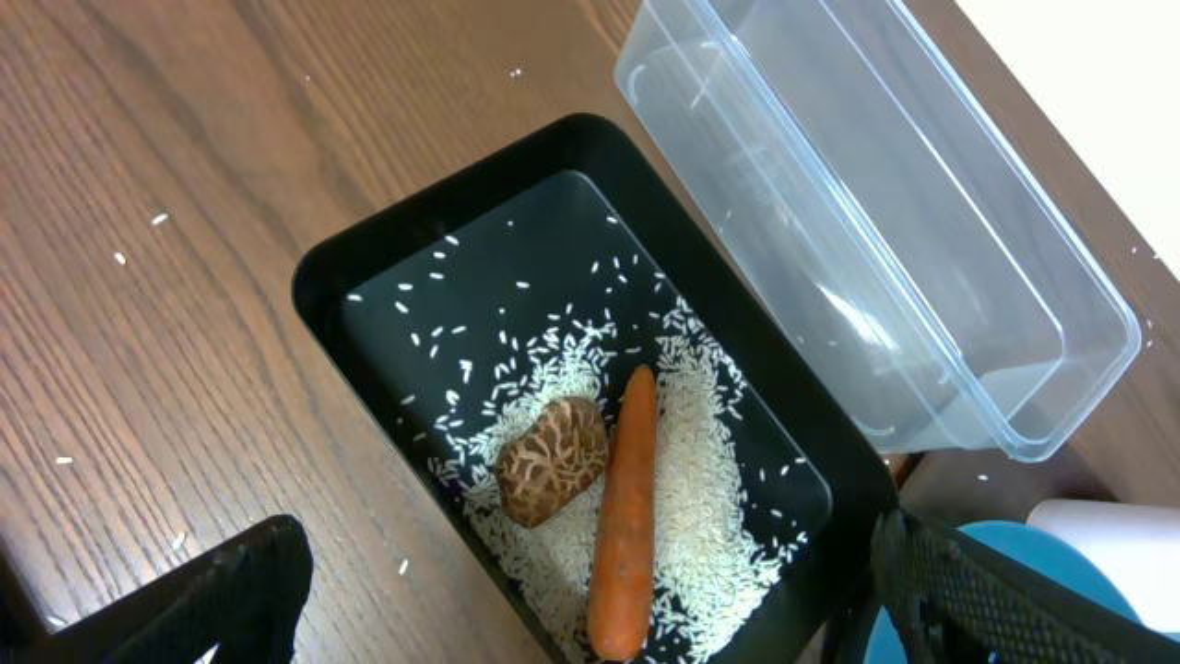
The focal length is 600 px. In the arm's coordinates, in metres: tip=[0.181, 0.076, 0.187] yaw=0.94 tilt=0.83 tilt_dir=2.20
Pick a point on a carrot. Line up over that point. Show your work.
Carrot: pixel (624, 517)
Where the gripper would land: (454, 535)
Offset right in the image ≈ 0.073 m
Offset up in the image ≈ 0.009 m
Image right, in the arm's axes = (cos(yaw), sin(yaw)) = (cos(0.94), sin(0.94)) = (0.590, 0.808)
Image up, in the arm's axes = (-sin(yaw), cos(yaw)) = (-0.808, 0.590)
Move = offset right · image right + offset up · image up = 0.073 · (0.590, 0.808) + 0.009 · (-0.808, 0.590) = (0.036, 0.064) m
New position = tip + move = (0.181, 0.076) + (0.036, 0.064) = (0.217, 0.140) m
Length of the move = √(0.036² + 0.064²) = 0.073 m
Already lined up (within 0.02 m)? 0.073 ≥ 0.02, so no
